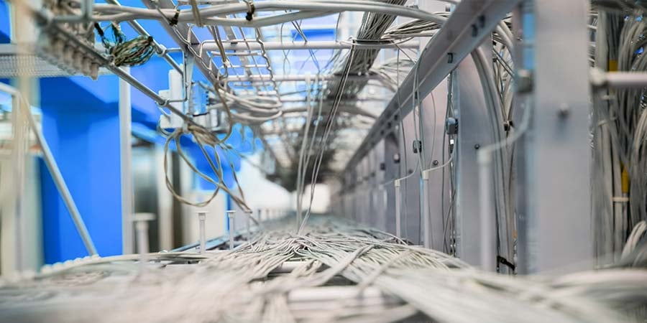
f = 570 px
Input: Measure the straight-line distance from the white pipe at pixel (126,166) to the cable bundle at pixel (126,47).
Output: 88 centimeters
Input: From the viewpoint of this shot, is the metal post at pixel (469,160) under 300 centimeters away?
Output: Yes
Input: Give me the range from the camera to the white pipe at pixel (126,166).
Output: 203 centimeters
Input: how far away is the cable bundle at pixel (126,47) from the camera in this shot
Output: 124 centimeters
